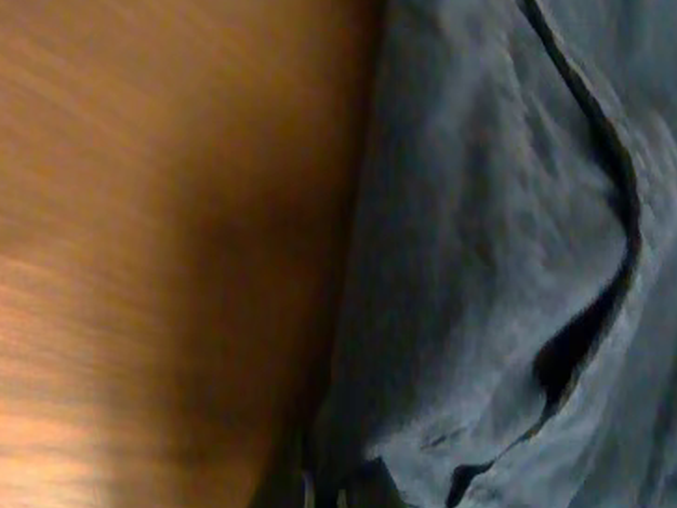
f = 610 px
How much larger is the depth of pixel [642, 268] than that of pixel [557, 343], in m? Close to 0.028 m.
Find the distance between pixel [322, 187] and the camera. Measure in m. 0.154 m, roughly.
Is pixel [211, 88] nearer the camera than pixel [603, 348] is? Answer yes or no. Yes
What's the distance from my viewpoint to pixel [571, 399], in m? 0.190 m or so.
If I'm looking through this camera, how far away is pixel [638, 17], in m? The camera is 0.216 m from pixel [638, 17].
How far would I have to move to get from pixel [638, 17] to pixel [571, 399] in a straight line, in m? Estimated: 0.138 m.
What's the 3D distance pixel [603, 348] to pixel [211, 88], in m? I get 0.146 m.
